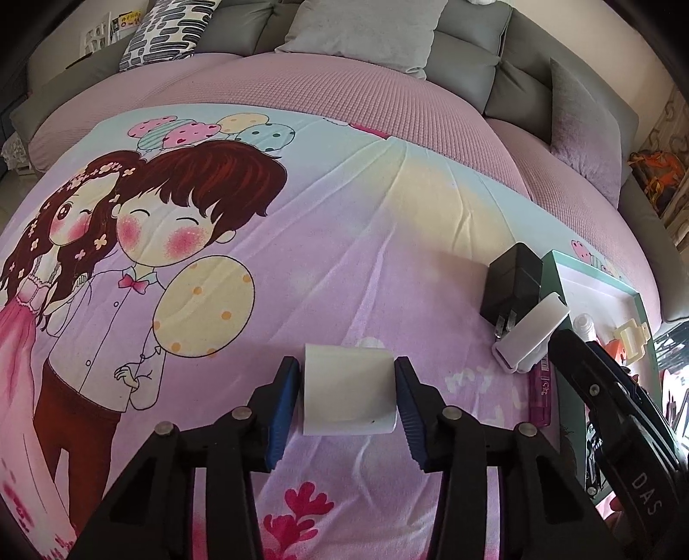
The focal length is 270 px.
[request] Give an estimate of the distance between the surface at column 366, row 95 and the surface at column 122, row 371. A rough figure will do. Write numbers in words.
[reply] forty-six centimetres
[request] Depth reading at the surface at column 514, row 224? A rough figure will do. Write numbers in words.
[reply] twenty-three centimetres
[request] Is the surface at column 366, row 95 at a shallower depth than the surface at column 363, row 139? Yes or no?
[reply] no
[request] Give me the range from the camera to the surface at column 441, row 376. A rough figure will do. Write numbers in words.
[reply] fourteen centimetres
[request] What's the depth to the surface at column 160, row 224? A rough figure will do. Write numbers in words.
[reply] fifteen centimetres
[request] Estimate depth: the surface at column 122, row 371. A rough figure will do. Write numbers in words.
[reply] eleven centimetres
